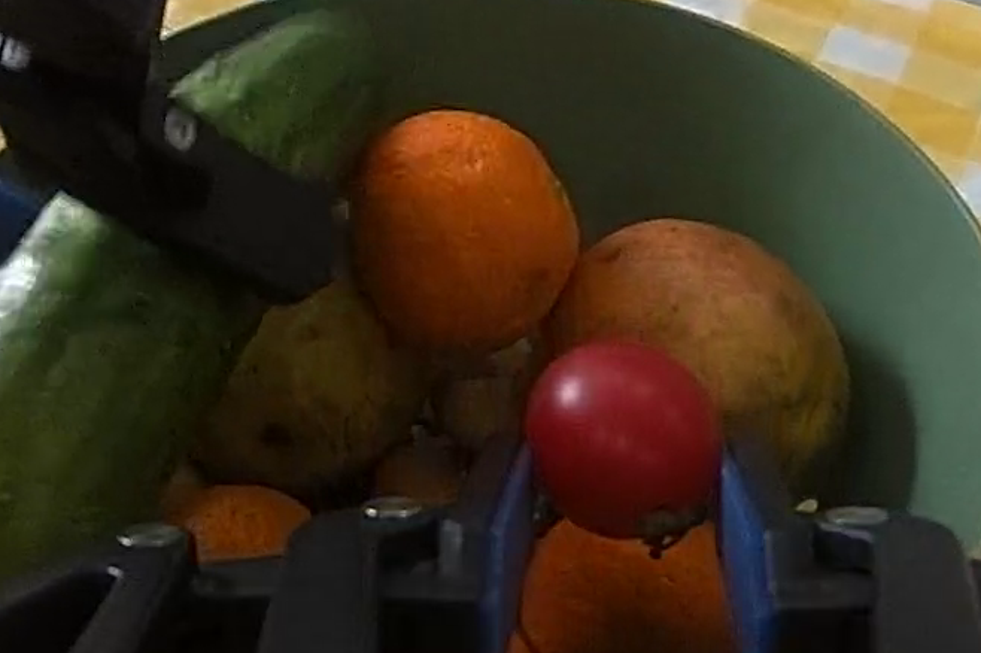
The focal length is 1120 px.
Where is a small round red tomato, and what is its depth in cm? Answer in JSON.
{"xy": [623, 436], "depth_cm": 13.5}
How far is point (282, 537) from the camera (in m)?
0.181
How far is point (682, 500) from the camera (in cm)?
13.5
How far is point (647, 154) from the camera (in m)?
0.259
